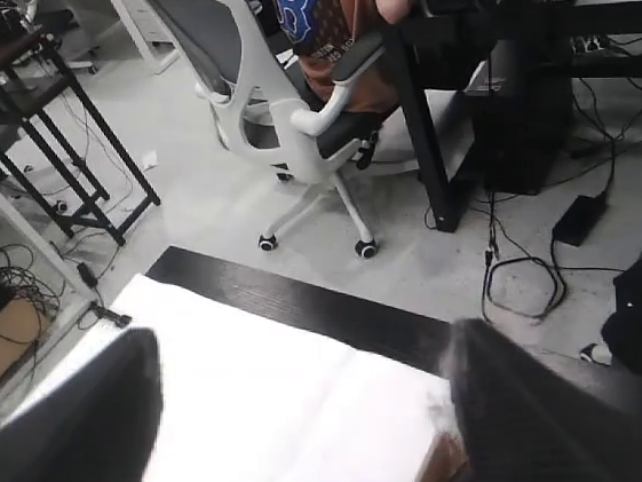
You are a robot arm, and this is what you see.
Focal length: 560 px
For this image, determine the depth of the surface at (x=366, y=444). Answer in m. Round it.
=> 0.6
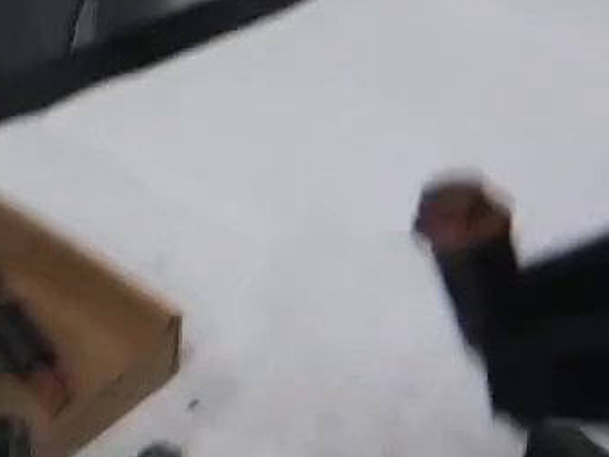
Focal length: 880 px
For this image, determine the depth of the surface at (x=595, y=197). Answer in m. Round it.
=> 0.6
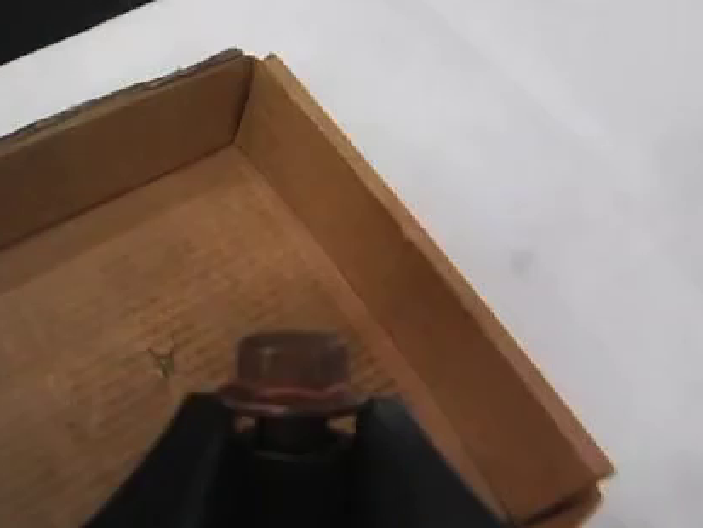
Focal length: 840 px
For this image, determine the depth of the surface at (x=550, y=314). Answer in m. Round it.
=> 0.3
